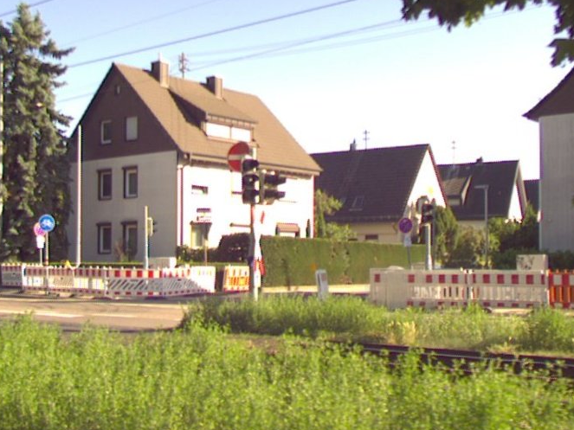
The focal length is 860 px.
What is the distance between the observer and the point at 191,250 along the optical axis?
140 ft

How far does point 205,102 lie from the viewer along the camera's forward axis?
48811mm

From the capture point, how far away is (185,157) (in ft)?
136

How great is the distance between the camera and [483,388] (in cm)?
1045

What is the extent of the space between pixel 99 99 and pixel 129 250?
8761 millimetres

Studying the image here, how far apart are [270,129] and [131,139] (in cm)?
1043

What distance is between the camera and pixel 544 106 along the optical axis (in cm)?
3079

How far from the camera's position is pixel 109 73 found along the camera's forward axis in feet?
147

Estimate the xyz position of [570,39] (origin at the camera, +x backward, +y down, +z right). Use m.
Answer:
(-4.94, -0.94, 1.56)

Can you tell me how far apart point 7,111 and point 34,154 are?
107 inches

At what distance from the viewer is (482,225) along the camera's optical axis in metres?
79.7

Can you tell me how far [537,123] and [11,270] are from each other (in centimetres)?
2489

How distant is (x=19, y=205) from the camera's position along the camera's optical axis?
45067 mm

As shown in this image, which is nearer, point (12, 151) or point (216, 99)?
point (12, 151)

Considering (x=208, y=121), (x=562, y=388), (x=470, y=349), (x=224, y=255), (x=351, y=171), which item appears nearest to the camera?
(x=562, y=388)

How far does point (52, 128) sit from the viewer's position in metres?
44.0

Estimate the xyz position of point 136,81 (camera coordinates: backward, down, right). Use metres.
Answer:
(-45.25, -6.84, -8.02)

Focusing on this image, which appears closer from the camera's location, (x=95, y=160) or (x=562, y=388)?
(x=562, y=388)

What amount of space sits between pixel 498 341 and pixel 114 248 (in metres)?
32.9

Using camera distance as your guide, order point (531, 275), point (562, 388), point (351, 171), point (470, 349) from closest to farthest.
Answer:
point (562, 388), point (470, 349), point (531, 275), point (351, 171)

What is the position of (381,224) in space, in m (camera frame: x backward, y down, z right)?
(-61.18, 0.69, 6.49)

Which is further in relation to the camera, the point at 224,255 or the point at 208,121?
the point at 208,121

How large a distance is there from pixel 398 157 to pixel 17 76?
3206 cm
